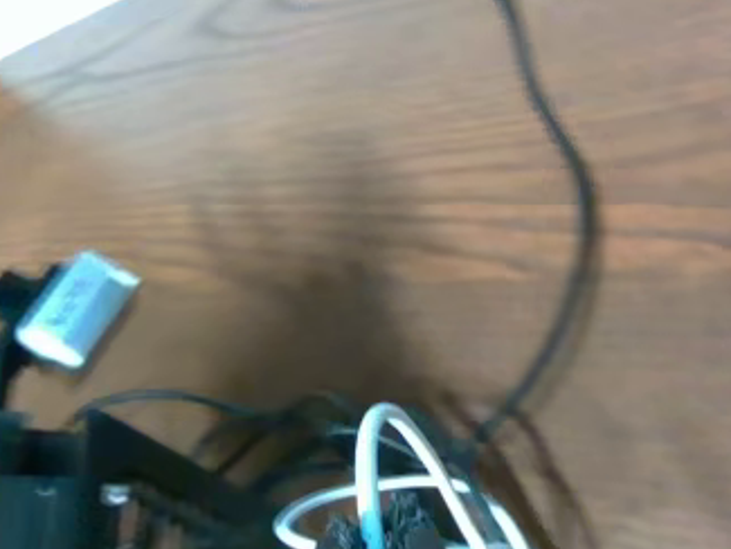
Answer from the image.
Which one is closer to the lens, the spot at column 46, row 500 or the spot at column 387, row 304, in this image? The spot at column 46, row 500.
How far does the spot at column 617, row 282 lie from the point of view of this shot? 284 millimeters.
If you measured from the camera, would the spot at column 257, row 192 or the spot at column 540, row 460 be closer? The spot at column 540, row 460.
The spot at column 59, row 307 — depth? 252 millimeters.
